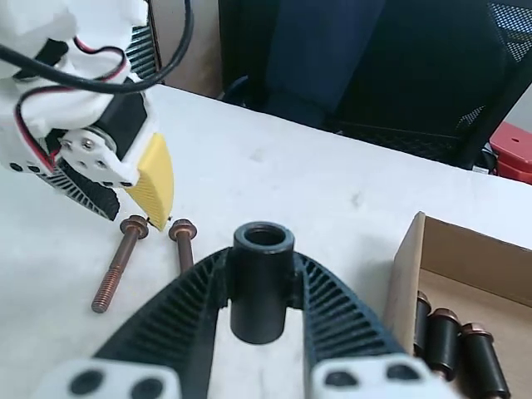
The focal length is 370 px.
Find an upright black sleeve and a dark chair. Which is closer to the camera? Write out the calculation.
Upright black sleeve: at (262, 278), depth: about 12.1 cm
Dark chair: at (366, 57), depth: about 52.3 cm
Compare the depths: 12.1 < 52.3
Closer: upright black sleeve
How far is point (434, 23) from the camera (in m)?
0.482
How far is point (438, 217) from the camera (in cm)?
36.1
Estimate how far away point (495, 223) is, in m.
0.367
